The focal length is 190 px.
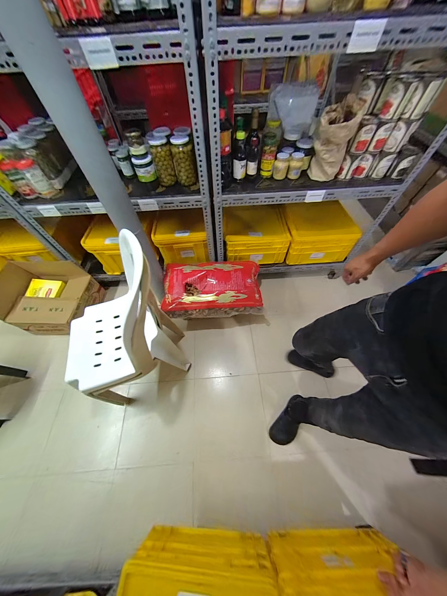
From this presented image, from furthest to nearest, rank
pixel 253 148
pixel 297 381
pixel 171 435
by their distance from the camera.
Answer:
pixel 297 381 > pixel 171 435 > pixel 253 148

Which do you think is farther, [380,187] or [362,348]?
[380,187]

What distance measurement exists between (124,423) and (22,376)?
0.740 metres

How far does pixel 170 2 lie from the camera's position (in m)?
0.525

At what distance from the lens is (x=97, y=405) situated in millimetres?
1082

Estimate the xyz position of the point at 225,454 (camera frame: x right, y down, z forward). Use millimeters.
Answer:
(9, 805, 968)

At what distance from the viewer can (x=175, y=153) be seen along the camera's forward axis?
2.752ft

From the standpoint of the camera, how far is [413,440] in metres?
0.413

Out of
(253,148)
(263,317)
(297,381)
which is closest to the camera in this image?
(253,148)

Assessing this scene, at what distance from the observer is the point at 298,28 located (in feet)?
1.734

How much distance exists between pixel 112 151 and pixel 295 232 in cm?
111.0

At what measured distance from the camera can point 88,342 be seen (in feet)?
2.694

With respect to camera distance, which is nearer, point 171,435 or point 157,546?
point 157,546

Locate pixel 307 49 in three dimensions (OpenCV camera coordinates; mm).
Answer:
(246, -732, 555)

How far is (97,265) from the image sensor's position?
146.8 cm

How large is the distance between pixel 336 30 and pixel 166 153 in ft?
2.165

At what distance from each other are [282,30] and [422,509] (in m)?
1.963

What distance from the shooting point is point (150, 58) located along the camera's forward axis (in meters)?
0.561

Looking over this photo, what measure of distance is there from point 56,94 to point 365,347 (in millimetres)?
1100

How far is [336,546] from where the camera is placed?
2.007 feet

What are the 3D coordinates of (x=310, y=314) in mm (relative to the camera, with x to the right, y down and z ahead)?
(620, 121, 1345)

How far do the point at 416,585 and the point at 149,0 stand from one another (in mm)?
1480

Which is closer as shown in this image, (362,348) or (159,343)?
(362,348)
